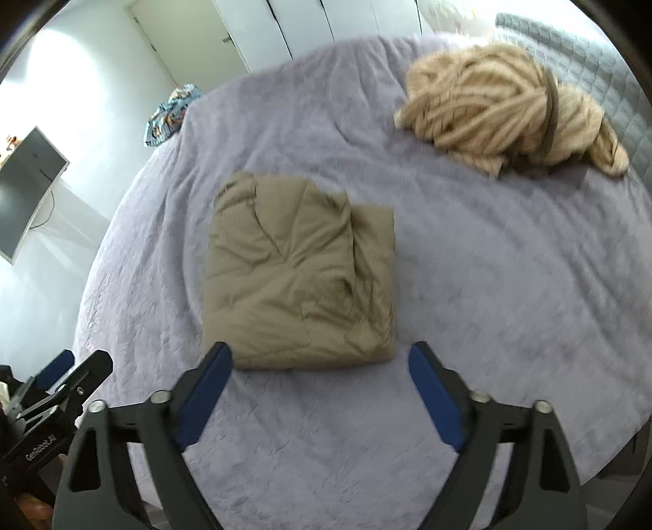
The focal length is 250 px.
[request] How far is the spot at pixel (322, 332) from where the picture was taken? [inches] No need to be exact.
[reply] Its depth is about 11 in.
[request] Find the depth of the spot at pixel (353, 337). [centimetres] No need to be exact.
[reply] About 28 cm from the camera.
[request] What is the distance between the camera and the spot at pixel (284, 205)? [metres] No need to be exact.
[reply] I'd estimate 0.34 m.
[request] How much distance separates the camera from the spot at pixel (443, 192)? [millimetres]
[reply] Looks like 438 mm.
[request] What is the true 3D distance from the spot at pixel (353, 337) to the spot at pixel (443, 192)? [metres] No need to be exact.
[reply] It comes to 0.35 m.
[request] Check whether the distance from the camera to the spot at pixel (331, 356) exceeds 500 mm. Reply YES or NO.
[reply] NO
